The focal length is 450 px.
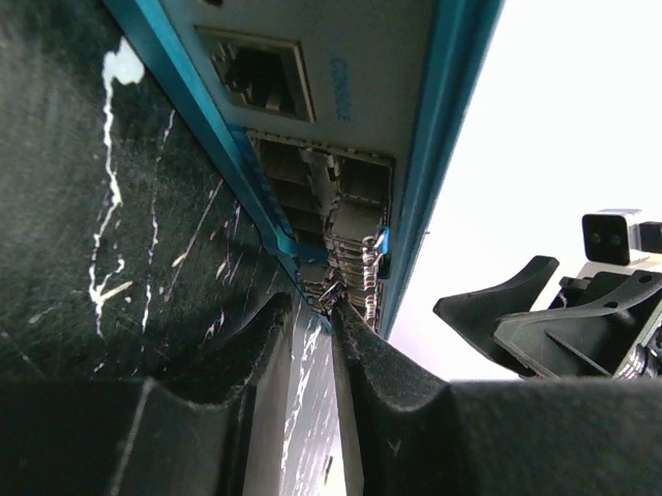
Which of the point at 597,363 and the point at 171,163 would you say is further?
the point at 597,363

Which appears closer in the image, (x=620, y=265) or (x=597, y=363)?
(x=597, y=363)

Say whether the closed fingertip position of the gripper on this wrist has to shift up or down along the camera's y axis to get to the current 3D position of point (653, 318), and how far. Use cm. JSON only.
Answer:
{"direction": "down", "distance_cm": 2.7}

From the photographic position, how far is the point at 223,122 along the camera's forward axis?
7.4 centimetres

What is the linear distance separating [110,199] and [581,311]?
0.985 feet

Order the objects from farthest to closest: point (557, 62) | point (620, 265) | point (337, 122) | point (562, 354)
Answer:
point (557, 62) > point (620, 265) > point (562, 354) > point (337, 122)

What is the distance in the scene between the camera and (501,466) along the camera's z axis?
3.0 cm

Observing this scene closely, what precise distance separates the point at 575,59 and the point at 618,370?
1.753 feet

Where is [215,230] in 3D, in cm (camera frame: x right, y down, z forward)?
(-2.5, -0.4, 9.7)

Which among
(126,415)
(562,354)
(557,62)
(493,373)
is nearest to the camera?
(126,415)

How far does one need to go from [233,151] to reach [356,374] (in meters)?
0.047

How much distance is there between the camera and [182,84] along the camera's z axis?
0.062 metres

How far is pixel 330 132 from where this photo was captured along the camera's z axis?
6.7 centimetres

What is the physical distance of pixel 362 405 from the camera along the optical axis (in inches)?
2.82

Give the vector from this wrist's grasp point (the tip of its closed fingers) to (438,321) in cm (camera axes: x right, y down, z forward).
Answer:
(19.4, 11.0, 63.9)

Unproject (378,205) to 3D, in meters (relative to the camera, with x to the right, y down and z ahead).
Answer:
(0.008, -0.008, 0.082)

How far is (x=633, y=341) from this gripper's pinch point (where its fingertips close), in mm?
249

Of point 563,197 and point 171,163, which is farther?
point 563,197

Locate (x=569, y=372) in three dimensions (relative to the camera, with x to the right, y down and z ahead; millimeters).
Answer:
(153, 80, 289)

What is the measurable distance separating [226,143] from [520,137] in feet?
2.624

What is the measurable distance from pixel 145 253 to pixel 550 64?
0.758 metres

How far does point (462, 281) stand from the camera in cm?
78.3

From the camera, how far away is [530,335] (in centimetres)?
28.3

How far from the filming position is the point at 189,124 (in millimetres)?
74

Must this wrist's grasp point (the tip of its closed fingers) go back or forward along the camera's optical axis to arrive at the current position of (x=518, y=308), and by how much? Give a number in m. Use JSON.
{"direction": "forward", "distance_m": 0.216}

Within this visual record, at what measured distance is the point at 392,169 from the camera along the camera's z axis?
6.9 centimetres

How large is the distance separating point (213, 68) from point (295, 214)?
50 mm
